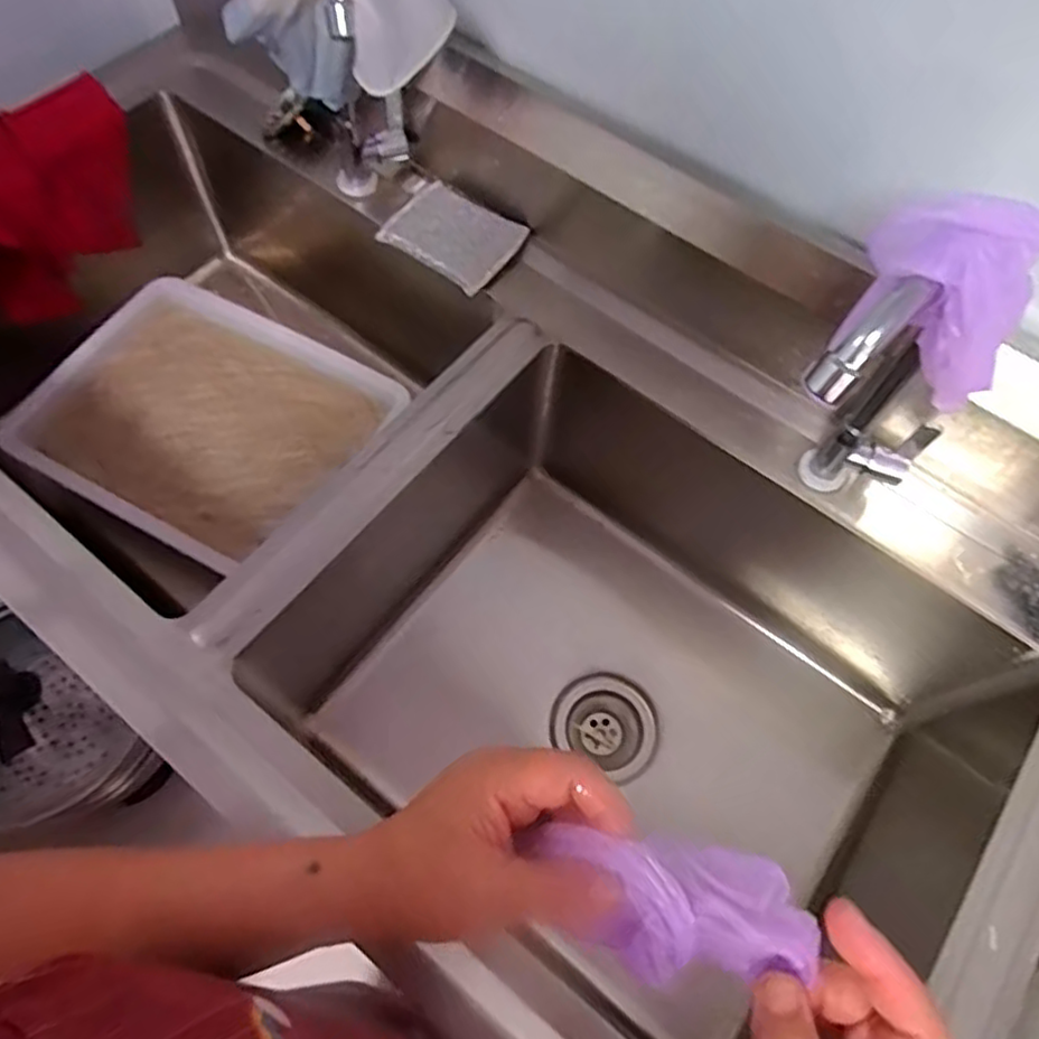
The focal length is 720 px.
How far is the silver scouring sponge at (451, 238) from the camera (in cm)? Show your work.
Edge pixels: (403, 204), (504, 267)
Real size ≈ 11.5 cm
Size in pixels = √((504 - 403)² + (267 - 204)²) = 119 px
Depth = focal length × real size / size in pixels = 720 × 11.5 / 119 = 69.6 cm
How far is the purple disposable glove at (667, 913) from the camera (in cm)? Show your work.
Edge pixels: (516, 849), (791, 894)
Real size ≈ 10.8 cm
Size in pixels = √((791 - 516)² + (894 - 849)²) = 279 px
Depth = focal length × real size / size in pixels = 720 × 10.8 / 279 = 27.9 cm
